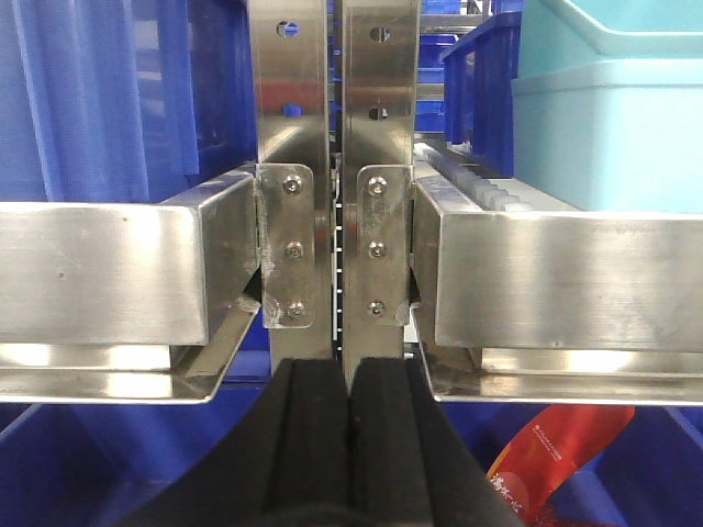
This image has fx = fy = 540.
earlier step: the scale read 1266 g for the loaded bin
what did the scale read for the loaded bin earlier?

The scale read 1266 g.

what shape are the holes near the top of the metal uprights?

The holes are round.

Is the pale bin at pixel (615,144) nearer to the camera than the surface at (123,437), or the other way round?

Looks like the pale bin at pixel (615,144).

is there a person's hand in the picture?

No, there's no hand in view.

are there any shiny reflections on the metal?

Yes, the metal has bright reflections from the lighting.

